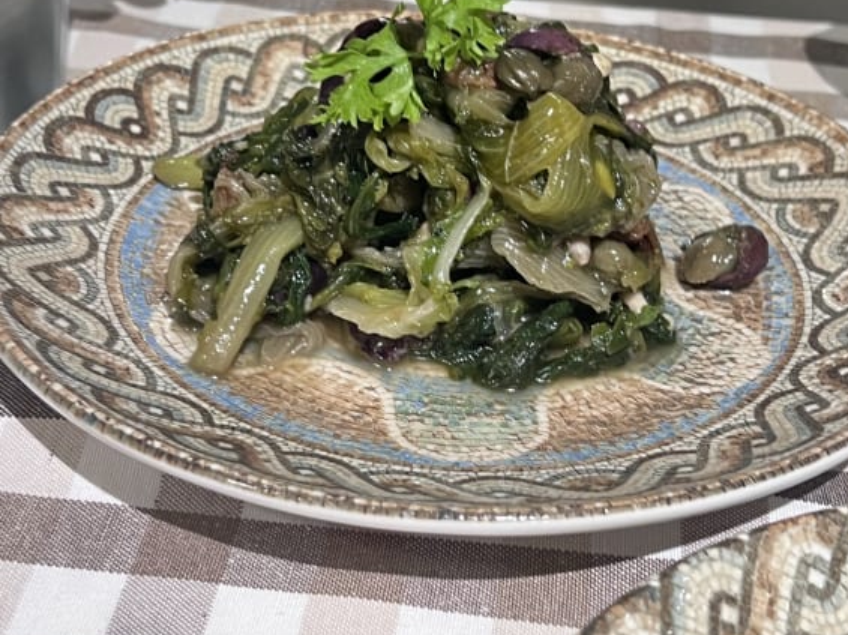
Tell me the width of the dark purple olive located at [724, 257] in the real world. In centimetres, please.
1.8
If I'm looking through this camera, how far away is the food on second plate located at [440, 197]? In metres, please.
0.556
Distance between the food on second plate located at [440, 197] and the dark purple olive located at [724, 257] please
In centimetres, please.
8.6
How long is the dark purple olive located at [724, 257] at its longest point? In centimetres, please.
2.7
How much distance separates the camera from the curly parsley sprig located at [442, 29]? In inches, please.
21.2
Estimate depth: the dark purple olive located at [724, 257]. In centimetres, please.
58.1
